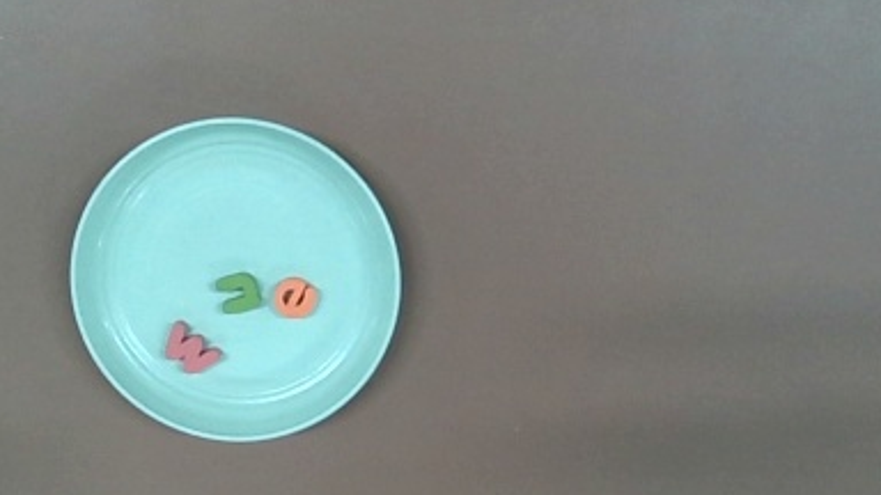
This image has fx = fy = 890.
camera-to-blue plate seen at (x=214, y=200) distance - 0.540 m
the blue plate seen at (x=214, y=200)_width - 0.198 m
